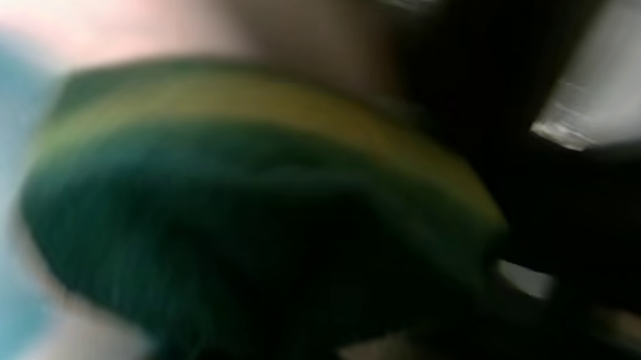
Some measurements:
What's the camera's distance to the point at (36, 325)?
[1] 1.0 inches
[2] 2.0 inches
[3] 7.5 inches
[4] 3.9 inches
[4]
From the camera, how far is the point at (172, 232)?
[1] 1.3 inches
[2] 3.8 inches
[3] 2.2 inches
[2]
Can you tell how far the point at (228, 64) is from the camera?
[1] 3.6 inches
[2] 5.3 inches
[1]
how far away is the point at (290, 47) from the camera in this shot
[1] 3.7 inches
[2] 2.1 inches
[1]
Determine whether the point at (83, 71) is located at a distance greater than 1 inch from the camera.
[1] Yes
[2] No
[1]
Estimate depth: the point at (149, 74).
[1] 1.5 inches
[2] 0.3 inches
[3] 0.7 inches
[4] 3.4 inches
[4]
